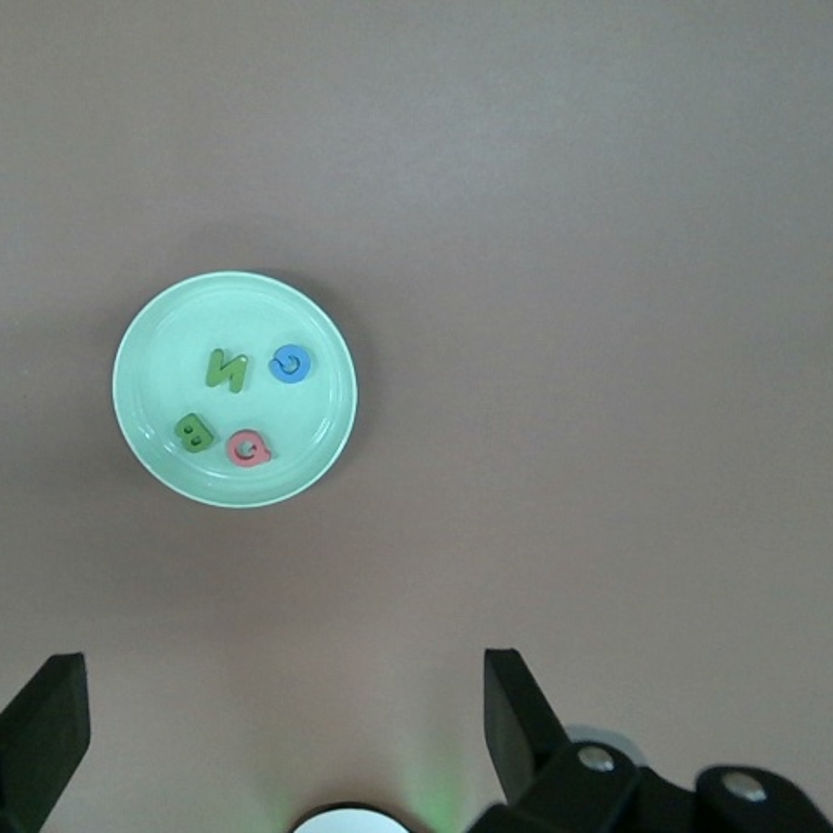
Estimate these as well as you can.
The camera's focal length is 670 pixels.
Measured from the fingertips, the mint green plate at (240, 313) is 414 mm away.
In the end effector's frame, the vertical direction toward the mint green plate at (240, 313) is up.
